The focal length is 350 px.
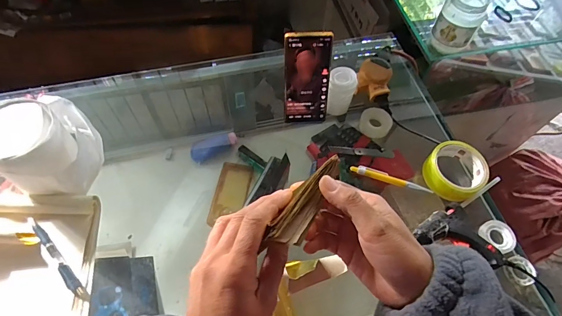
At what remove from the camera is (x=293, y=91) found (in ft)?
1.855

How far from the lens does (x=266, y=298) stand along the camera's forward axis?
0.270 meters

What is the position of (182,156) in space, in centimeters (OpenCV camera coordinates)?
(-23.4, -0.4, 81.6)

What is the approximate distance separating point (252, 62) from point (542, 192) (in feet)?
3.423

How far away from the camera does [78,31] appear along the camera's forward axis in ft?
4.208

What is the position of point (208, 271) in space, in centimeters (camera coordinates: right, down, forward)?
(-5.6, 8.7, 26.4)

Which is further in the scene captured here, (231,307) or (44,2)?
(44,2)

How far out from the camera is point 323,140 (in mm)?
851

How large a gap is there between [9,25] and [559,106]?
1.842m

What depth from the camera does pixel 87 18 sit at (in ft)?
4.213

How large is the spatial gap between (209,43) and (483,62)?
1042 mm

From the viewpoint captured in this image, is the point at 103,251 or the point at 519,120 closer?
the point at 103,251

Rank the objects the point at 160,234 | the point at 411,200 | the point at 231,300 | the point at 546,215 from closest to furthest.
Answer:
the point at 231,300 → the point at 411,200 → the point at 160,234 → the point at 546,215

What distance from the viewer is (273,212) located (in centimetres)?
27.6

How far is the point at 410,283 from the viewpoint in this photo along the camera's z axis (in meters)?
0.262

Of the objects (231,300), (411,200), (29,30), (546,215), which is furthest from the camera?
(29,30)

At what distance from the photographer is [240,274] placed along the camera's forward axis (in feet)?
0.825

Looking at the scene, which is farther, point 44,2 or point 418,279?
point 44,2

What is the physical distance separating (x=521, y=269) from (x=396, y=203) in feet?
0.729

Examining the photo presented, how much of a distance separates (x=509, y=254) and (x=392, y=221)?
35.6cm

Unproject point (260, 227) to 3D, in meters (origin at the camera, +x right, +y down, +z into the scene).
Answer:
(-0.015, 0.054, 0.266)

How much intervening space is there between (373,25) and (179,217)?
28.40 inches

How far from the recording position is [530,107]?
108.0 centimetres
